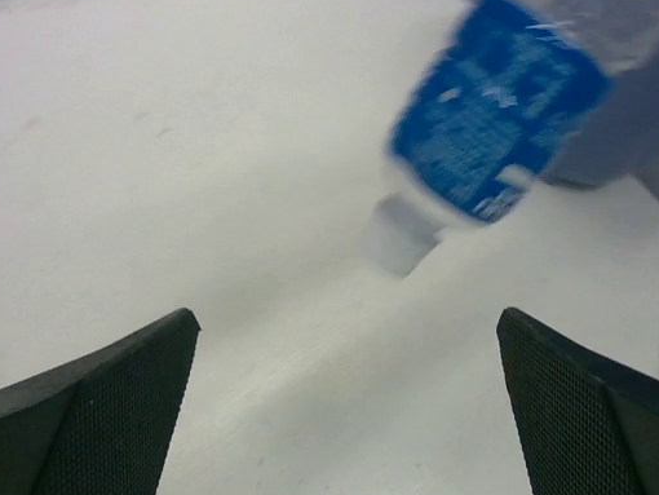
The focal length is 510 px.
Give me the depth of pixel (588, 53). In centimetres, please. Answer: 16.2cm
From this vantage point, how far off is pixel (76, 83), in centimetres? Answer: 49.5cm
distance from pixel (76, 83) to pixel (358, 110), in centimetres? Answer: 28.3cm
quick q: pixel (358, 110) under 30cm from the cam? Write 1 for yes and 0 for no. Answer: 0
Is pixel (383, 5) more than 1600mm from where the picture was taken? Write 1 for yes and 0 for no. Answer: 0
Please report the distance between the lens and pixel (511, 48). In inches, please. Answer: 6.5in
